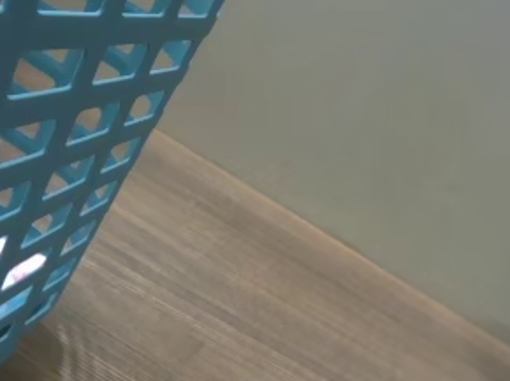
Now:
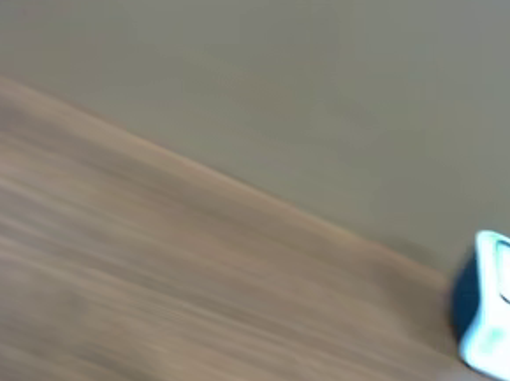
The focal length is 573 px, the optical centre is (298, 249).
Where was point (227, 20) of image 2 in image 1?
[362, 95]
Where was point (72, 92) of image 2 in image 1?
[208, 145]
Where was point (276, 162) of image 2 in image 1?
[389, 233]
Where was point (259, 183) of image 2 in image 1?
[368, 251]
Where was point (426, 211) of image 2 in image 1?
out of view
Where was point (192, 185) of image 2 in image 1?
[306, 245]
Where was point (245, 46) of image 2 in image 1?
[375, 121]
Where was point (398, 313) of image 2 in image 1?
out of view
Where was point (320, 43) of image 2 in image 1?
[449, 125]
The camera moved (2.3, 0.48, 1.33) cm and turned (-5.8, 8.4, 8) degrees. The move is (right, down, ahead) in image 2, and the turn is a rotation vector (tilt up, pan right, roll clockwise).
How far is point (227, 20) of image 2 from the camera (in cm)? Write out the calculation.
In image 1: (362, 95)
Lens distortion: small
With the camera's turn undone = (362, 95) rotated by (5.8, -8.4, -8) degrees = (252, 30)
Shift in x = 252 − 227 = 25 px
Pixels from centre = 252 − 298 = -46 px
Depth = (focal length × move right − pixels from centre × move ahead) / shift = (573 × 2.3 − (-46) × 1.33) / 25 = (1317.9 − (-61.18)) / 25 = 1379.08 / 25 = 55.2 cm
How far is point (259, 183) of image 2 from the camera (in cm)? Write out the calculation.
In image 1: (368, 251)
Lens distortion: small
With the camera's turn undone = (368, 251) rotated by (5.8, -8.4, -8) degrees = (280, 189)
Shift in x = 280 − 259 = 21 px
Pixels from centre = 280 − 298 = -18 px
Depth = (focal length × move right − pixels from centre × move ahead) / shift = (573 × 2.3 − (-18) × 1.33) / 21 = (1317.9 − (-23.94)) / 21 = 1341.84 / 21 = 63.9 cm
